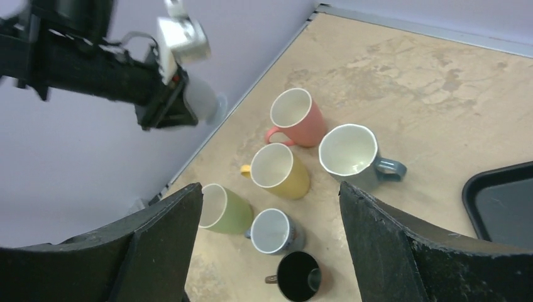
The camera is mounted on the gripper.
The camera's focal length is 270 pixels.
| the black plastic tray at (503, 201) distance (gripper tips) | 15.0 inches |
